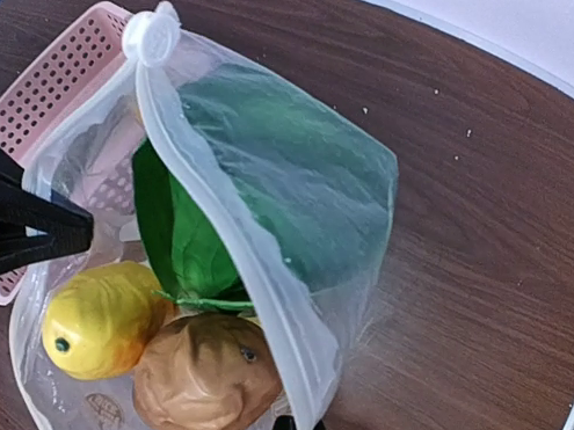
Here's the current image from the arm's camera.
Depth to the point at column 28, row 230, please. 0.138 m
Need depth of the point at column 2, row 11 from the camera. 0.553 m
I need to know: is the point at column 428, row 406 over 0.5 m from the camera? no
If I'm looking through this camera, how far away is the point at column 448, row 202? 0.356 m
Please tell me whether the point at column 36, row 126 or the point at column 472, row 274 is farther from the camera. the point at column 36, row 126
